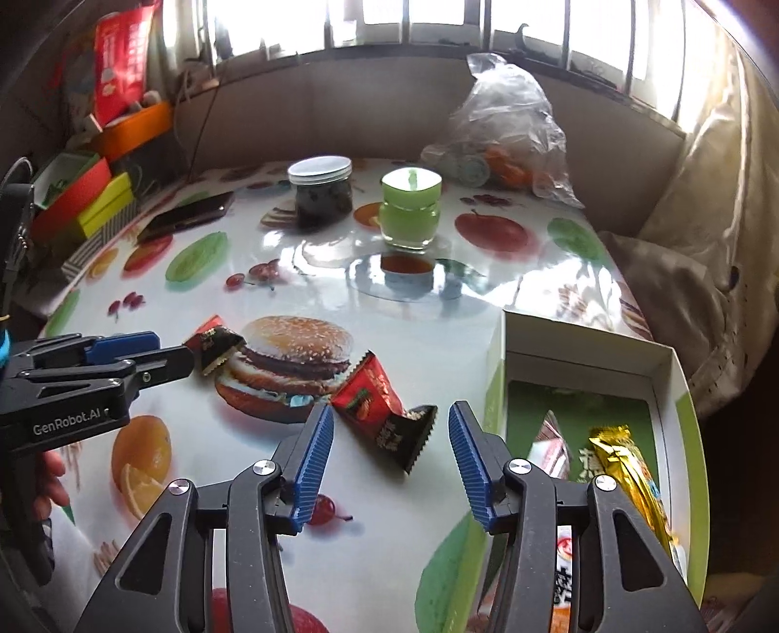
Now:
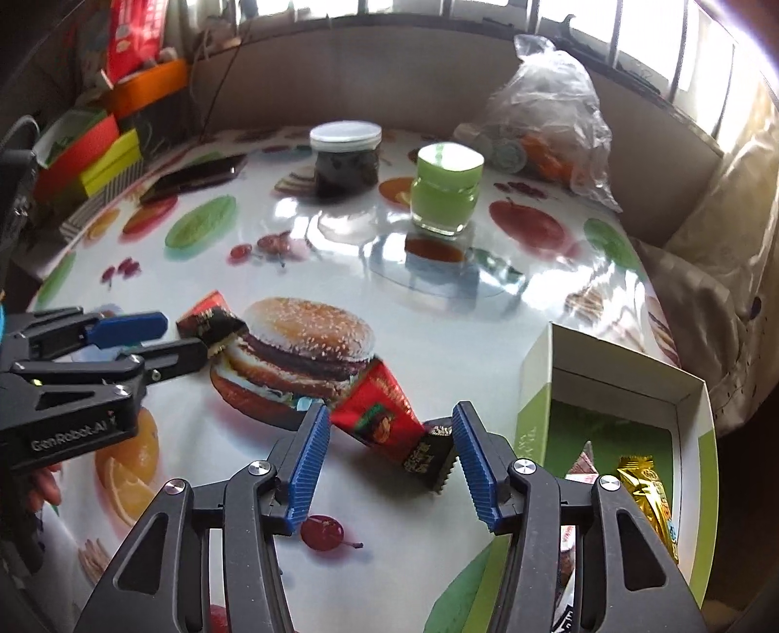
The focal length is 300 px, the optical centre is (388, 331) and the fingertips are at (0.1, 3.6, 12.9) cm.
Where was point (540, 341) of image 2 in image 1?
[497, 327]
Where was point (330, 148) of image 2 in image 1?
[307, 182]
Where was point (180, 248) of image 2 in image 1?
[179, 281]
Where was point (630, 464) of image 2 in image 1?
[603, 434]
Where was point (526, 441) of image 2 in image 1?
[489, 414]
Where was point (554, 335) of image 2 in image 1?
[507, 320]
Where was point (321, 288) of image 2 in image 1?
[307, 305]
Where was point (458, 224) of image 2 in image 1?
[424, 239]
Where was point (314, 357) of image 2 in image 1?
[303, 362]
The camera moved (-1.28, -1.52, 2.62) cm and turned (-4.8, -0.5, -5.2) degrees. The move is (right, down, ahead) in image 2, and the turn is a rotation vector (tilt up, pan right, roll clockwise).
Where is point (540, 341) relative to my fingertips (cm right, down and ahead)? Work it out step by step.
Match in image 1: (497, 327)
Lens distortion: too large to triangulate
Estimated depth ≈ 14.4 cm
Right of the camera ≈ 8.0 cm
Down from the camera ≈ 0.5 cm
From the fingertips = (right, down, depth) - fingertips = (8.0, 0.5, 14.4) - (0.1, 3.6, 12.9) = (7.9, -3.1, 1.5) cm
Between the fingers? no
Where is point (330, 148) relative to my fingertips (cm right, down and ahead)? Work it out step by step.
Match in image 1: (307, 182)
Lens distortion: too large to triangulate
Estimated depth ≈ 23.2 cm
Right of the camera ≈ -5.3 cm
Down from the camera ≈ -16.6 cm
From the fingertips = (right, down, depth) - fingertips = (-5.3, -16.6, 23.2) - (0.1, 3.6, 12.9) = (-5.4, -20.2, 10.3) cm
Between the fingers? no
